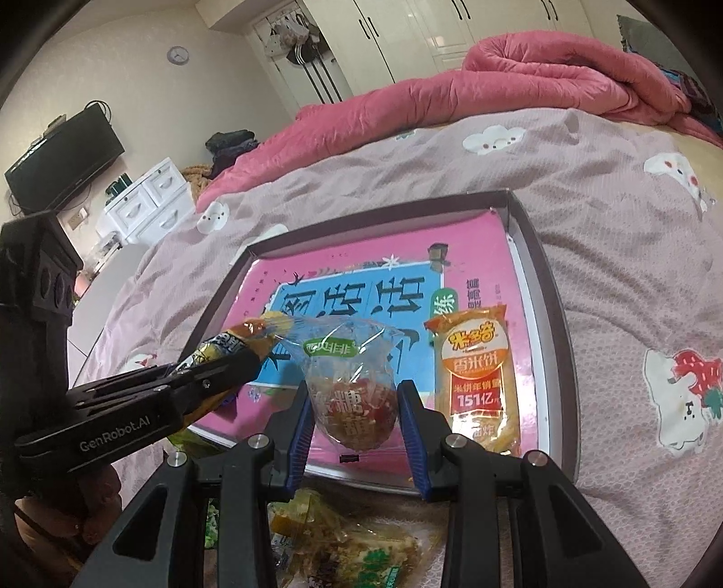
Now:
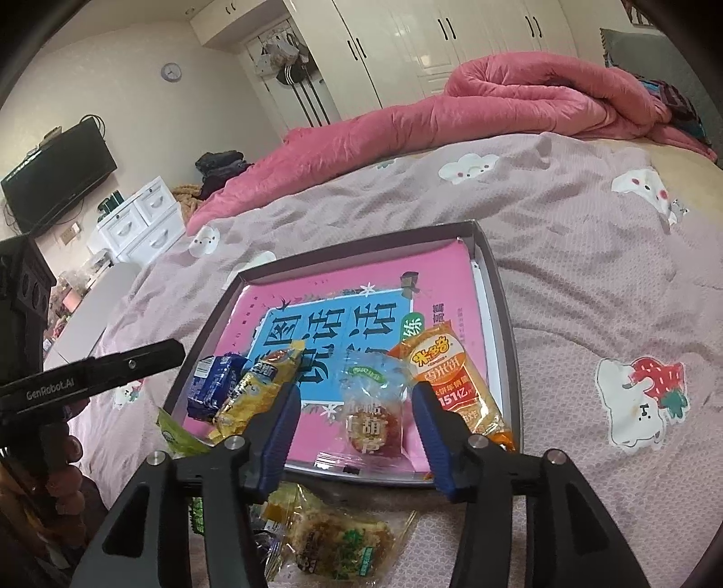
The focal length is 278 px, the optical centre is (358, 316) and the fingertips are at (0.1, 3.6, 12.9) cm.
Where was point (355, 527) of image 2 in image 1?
[380, 545]
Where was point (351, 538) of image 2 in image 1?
[375, 558]
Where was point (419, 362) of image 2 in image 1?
[455, 344]
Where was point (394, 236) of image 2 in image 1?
[419, 205]
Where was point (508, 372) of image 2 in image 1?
[558, 359]
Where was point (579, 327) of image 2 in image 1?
[625, 312]
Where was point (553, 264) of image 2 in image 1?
[595, 241]
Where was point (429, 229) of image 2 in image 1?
[458, 198]
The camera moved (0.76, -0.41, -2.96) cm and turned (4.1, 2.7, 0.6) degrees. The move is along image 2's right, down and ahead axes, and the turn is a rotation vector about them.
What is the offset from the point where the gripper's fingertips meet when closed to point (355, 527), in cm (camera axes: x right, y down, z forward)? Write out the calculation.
Same point in image 1: (380, 545)
Lens distortion: too large to triangulate
Depth by eye ~ 11.0 cm
Right of the camera ~ -0.1 cm
Down from the camera ~ 10.5 cm
From the fingertips = (right, down, depth) - fingertips = (-0.1, 10.5, 11.0) - (0.1, 3.6, 12.9) = (-0.2, 6.9, -1.9) cm
Is that point where the fingertips would close? no
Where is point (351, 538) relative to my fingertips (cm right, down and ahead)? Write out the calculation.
Same point in image 1: (375, 558)
Lens distortion: too large to triangulate
Depth by eye ~ 10.4 cm
Right of the camera ~ -0.3 cm
Down from the camera ~ 10.9 cm
From the fingertips = (right, down, depth) - fingertips = (-0.3, 10.9, 10.4) - (0.1, 3.6, 12.9) = (-0.4, 7.3, -2.5) cm
Is that point where the fingertips would close? no
